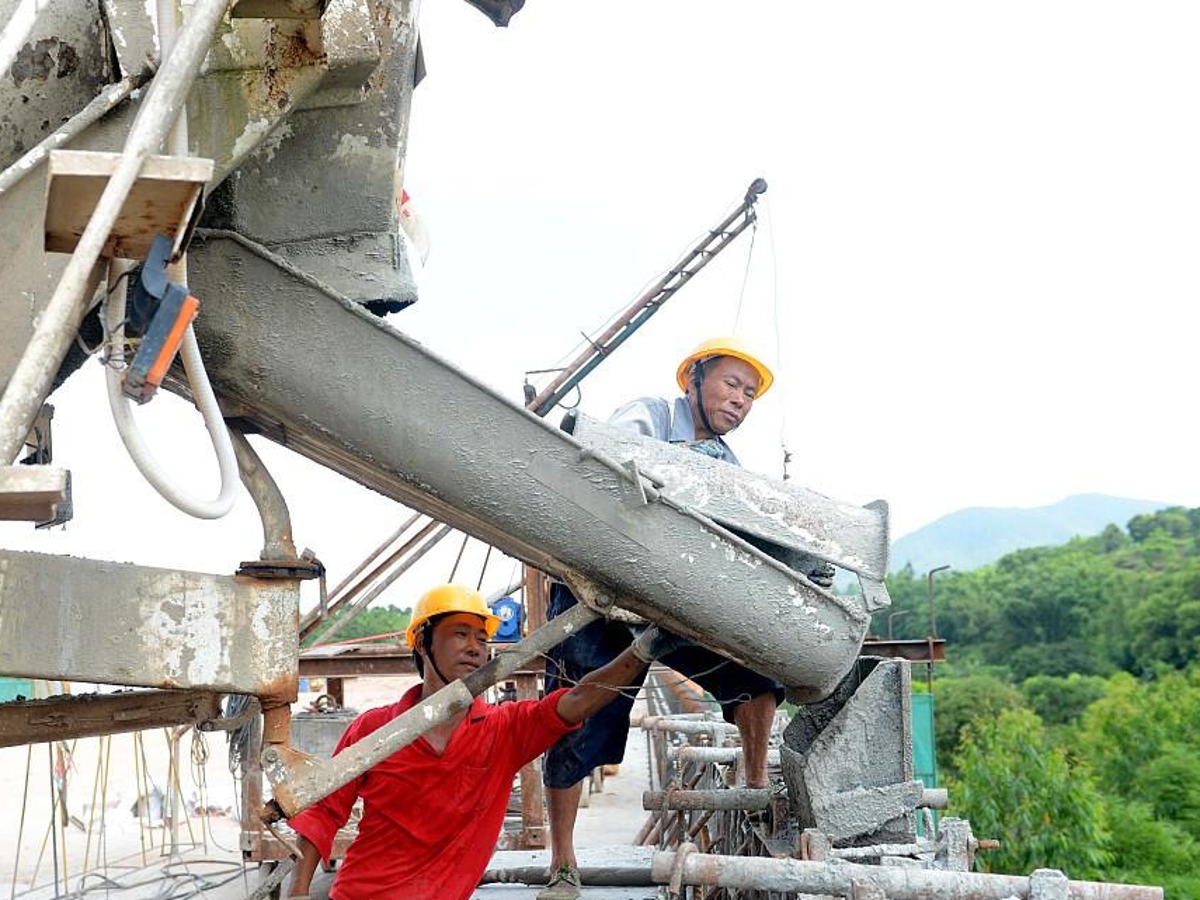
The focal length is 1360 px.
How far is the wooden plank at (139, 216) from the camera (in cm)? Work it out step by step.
Opposite edges: (47, 164), (212, 174)
Real span ≈ 29.6 cm
Span in pixels = √((212 - 47)² + (174 - 164)²) = 165 px
Distance = focal length · real span / span in pixels = 1360 · 29.6 / 165 = 244.0 cm
